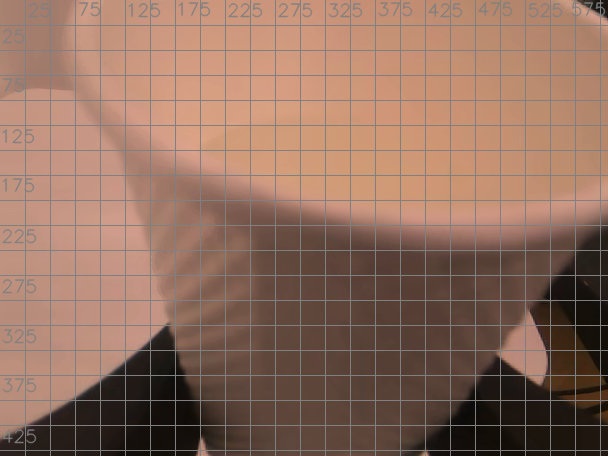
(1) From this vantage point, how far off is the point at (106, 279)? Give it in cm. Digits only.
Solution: 34.2
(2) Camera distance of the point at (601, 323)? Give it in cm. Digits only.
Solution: 28.3
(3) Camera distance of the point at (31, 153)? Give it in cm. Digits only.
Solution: 48.1
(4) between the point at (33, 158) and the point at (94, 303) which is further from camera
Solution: point at (33, 158)
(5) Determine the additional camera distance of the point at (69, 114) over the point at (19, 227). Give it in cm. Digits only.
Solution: 17.3
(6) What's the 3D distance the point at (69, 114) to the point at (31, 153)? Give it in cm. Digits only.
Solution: 9.6
